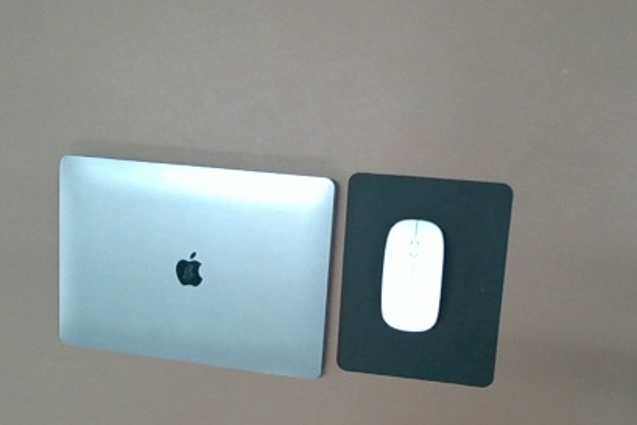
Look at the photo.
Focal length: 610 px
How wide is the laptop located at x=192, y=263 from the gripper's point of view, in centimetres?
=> That'd be about 21.1 cm.
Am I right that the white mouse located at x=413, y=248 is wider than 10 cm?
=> nope
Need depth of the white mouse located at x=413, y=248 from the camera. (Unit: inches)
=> Depth: 23.8 in.
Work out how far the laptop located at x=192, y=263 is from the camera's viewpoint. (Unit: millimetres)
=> Depth: 640 mm.
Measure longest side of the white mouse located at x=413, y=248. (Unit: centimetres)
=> It measures roughly 11.2 cm.
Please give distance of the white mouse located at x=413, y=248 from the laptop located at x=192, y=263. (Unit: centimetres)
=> roughly 23.5 cm
